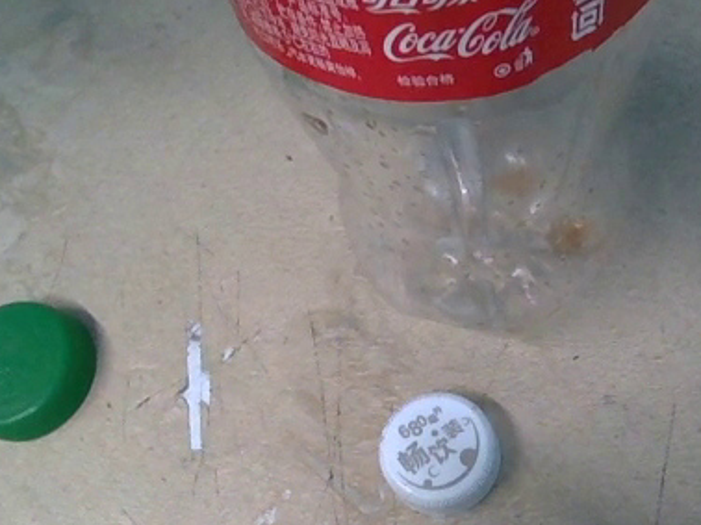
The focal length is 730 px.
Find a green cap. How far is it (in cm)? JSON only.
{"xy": [21, 366], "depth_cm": 20.4}
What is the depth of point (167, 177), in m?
0.233
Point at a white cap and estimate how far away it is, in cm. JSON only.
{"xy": [442, 449], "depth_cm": 17.9}
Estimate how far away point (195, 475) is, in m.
0.197
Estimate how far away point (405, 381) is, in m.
0.199
